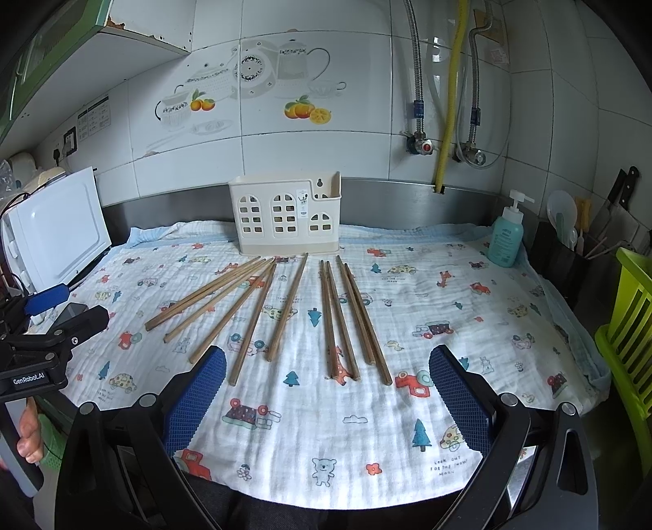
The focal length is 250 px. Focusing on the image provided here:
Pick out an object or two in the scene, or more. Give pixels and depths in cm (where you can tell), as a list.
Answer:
- teal soap bottle (507, 232): 39.8 cm
- green rack (628, 338)
- dark utensil pot (571, 253)

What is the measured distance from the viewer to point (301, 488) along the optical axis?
147mm

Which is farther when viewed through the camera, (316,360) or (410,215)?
(410,215)

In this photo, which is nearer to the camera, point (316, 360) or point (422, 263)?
point (316, 360)

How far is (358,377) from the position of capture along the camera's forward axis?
239 mm

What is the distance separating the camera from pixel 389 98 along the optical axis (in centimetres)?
42.7

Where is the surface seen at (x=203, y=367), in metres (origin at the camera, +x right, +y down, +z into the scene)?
(-0.048, 0.036, 0.087)

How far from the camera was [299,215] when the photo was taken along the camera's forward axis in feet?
1.36

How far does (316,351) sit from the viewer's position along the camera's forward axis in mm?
275

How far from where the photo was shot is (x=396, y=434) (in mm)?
186

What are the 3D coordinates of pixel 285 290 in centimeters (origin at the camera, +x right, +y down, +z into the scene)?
(-6.0, 1.9, 37.1)

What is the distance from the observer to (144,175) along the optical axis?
0.50 metres

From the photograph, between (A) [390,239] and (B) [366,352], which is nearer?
(B) [366,352]

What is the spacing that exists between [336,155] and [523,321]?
48.4 centimetres

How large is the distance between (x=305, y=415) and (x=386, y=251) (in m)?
0.34

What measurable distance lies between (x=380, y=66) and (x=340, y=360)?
0.56 m

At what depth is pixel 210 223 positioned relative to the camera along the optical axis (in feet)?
1.75

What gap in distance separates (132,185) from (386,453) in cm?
78.8
